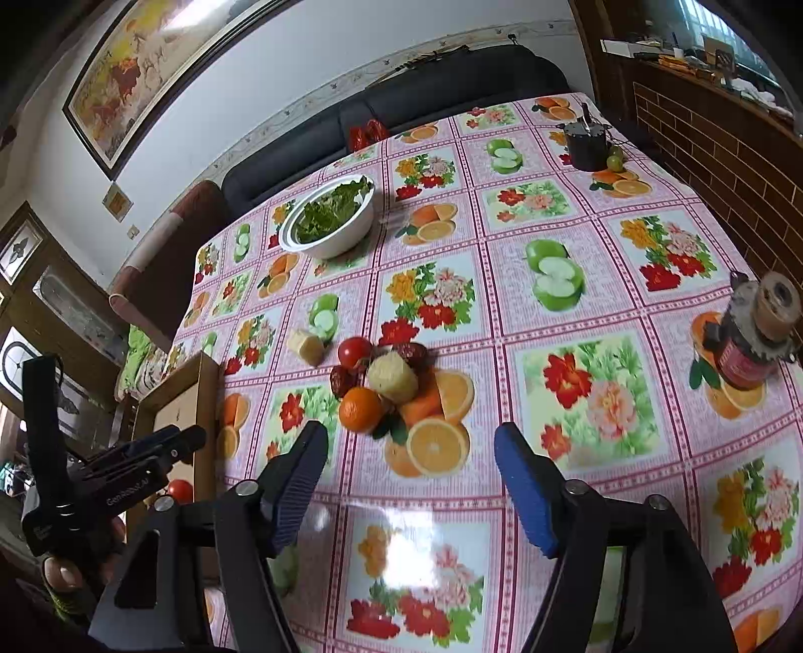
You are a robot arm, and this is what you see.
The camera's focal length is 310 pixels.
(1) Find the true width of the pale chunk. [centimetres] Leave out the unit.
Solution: 4.2
